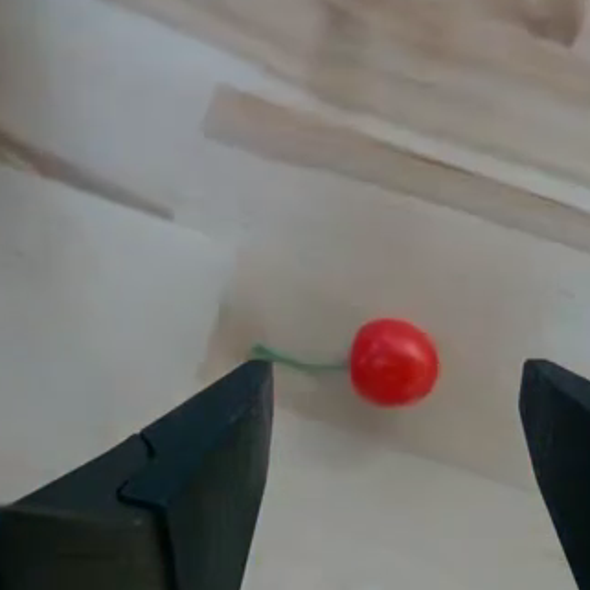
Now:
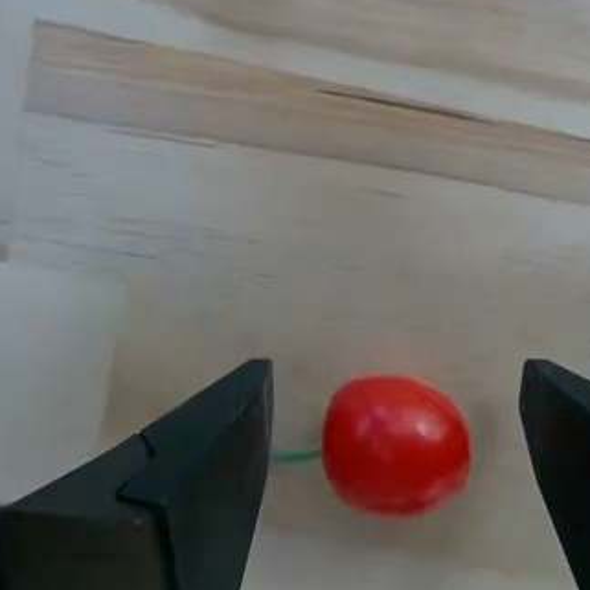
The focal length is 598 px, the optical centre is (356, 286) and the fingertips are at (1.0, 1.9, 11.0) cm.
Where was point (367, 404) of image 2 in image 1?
[380, 336]
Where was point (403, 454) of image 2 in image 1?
[399, 369]
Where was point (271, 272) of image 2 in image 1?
[327, 250]
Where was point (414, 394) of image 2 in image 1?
[410, 332]
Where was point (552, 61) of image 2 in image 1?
[517, 143]
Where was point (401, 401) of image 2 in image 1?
[400, 334]
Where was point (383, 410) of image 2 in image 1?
[388, 337]
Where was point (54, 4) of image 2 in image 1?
[227, 76]
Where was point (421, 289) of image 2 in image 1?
[419, 271]
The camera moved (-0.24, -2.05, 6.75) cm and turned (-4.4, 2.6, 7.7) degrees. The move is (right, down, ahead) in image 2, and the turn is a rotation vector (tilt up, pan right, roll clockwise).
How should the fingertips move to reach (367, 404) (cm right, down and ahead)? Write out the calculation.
Match in image 1: (380, 336)
Lens distortion: small
With the camera's turn undone = (380, 336) rotated by (4.4, -2.6, -7.7) degrees = (356, 288)
Disparity in y = 288 - 404 = -116 px
Pixels from centre = 288 - 286 = 2 px
Depth = (focal length × move down - pixels from centre × move ahead) / disparity = (598 × (-2.05) - 2 × 6.75) / (-116) = (-1225.9 - 13.5) / (-116) = -1239.4 / (-116) = 10.7 cm
Right of the camera = (x - centre x) × depth / focal length = (367 - 356) × 10.7 / 598 = 0.2 cm
Down from the camera = (y - centre y) × depth / focal length = (404 - 286) × 10.7 / 598 = 2.1 cm
Offset = (right, down, depth) - fingertips = (0.2, 2.1, 10.7) - (1.0, 1.9, 11.0) = (-0.8, 0.2, -0.3) cm
Would the fingertips close on that exact spot? yes
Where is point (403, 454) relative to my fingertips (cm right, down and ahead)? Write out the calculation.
Match in image 1: (399, 369)
Lens distortion: small
With the camera's turn undone = (399, 369) rotated by (4.4, -2.6, -7.7) degrees = (379, 318)
Disparity in y = 318 - 454 = -136 px
Pixels from centre = 318 - 286 = 32 px
Depth = (focal length × move down - pixels from centre × move ahead) / disparity = (598 × (-2.05) - 32 × 6.75) / (-136) = (-1225.9 - 216) / (-136) = -1441.9 / (-136) = 10.6 cm
Right of the camera = (x - centre x) × depth / focal length = (403 - 356) × 10.6 / 598 = 0.8 cm
Down from the camera = (y - centre y) × depth / focal length = (454 - 286) × 10.6 / 598 = 3.0 cm
Offset = (right, down, depth) - fingertips = (0.8, 3.0, 10.6) - (1.0, 1.9, 11.0) = (-0.2, 1.1, -0.4) cm
Would the fingertips close on that exact spot? yes
